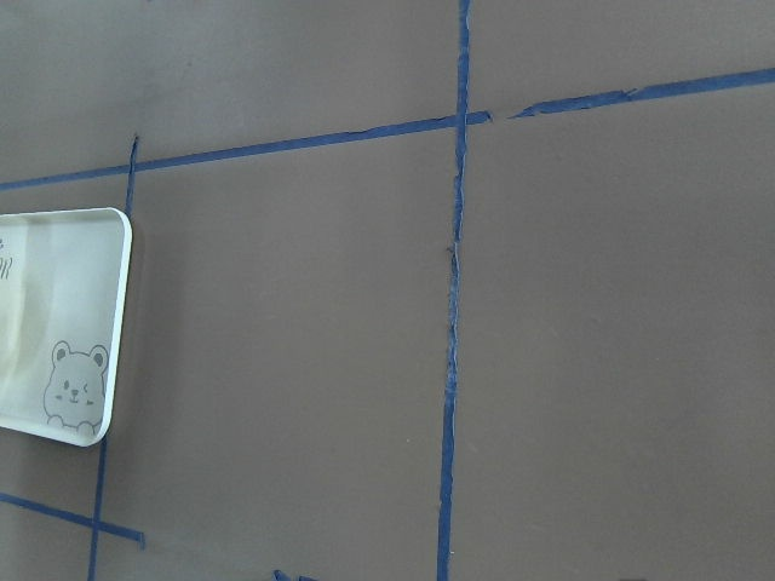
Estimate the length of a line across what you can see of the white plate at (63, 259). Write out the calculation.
Actual span ≈ 27.2 cm
Opposite edges: (65, 211), (65, 441)
Apparent span = 441 - 211 = 230 px
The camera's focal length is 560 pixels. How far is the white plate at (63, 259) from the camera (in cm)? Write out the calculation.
Distance from the camera = focal length · actual span / apparent span = 560 · 27.2 / 230 = 66.2 cm
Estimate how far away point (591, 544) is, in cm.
38.5
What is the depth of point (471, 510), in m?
0.425
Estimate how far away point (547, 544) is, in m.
0.398
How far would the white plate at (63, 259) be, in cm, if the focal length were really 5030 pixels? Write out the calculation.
Distance from the camera = focal length · actual span / apparent span = 5030 · 27.2 / 230 = 594.9 cm
